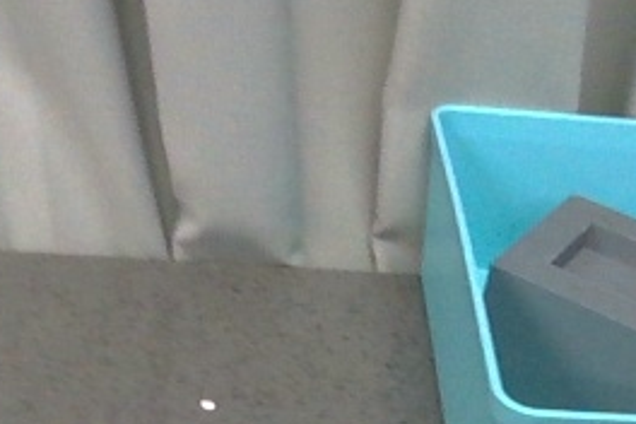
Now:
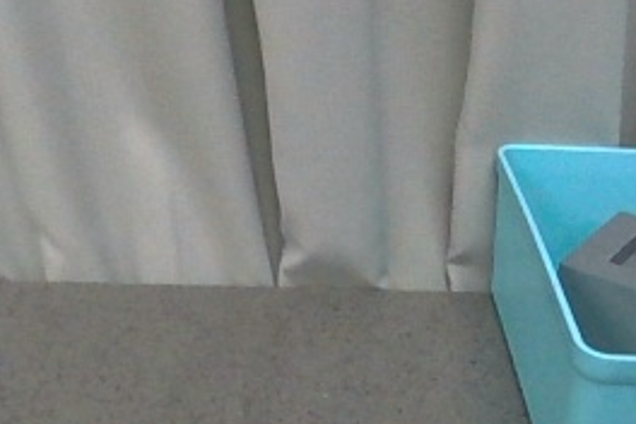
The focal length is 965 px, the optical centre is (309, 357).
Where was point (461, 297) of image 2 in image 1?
[385, 280]
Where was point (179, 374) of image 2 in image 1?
[38, 372]
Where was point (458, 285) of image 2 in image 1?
[384, 264]
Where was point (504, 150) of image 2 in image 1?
[439, 113]
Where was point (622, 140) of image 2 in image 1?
[582, 102]
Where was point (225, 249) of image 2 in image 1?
[110, 214]
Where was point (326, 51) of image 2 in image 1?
out of view
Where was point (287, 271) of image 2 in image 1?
[182, 242]
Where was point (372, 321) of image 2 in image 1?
[277, 309]
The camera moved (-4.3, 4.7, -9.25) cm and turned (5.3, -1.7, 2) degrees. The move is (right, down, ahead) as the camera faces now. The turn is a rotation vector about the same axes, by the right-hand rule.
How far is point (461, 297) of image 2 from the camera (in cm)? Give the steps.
Match in image 1: (385, 280)
Lens distortion: small
Corrected for the turn = (385, 280) rotated by (-5.3, 1.7, -2) degrees = (412, 366)
Shift in y = 366 - 297 = 69 px
Pixels from centre = 366 - 357 = 9 px
Depth = (focal length · move down - pixels from centre · move ahead) / shift = (965 · 4.7 - 9 · (-9.25)) / 69 = (4535.5 - (-83.25)) / 69 = 4618.75 / 69 = 66.9 cm
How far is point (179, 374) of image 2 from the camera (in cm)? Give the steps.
Match in image 1: (38, 372)
Lens distortion: small
Corrected for the turn = (38, 372) rotated by (-5.3, 1.7, -2) degrees = (69, 470)
Shift in x = 69 - 179 = -110 px
Pixels from centre = 69 - 309 = -240 px
Depth = (focal length · move right - pixels from centre · move ahead) / shift = (965 · (-4.3) - (-240) · (-9.25)) / (-110) = (-4149.5 - 2220) / (-110) = -6369.5 / (-110) = 57.9 cm
